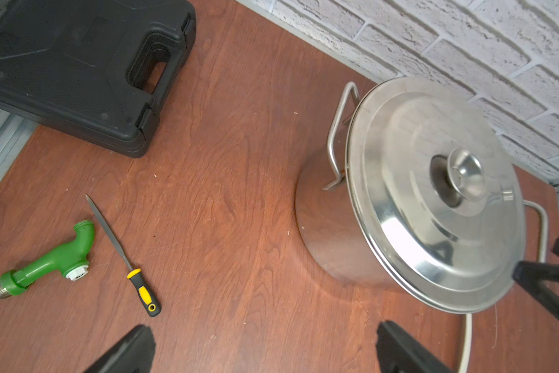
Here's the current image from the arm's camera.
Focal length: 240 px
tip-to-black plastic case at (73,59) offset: left: 223 millimetres, up: 96 millimetres, forward: 247 millimetres
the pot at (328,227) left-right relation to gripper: right
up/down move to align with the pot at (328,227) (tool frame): down: 80 millimetres
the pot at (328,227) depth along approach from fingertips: 185 millimetres
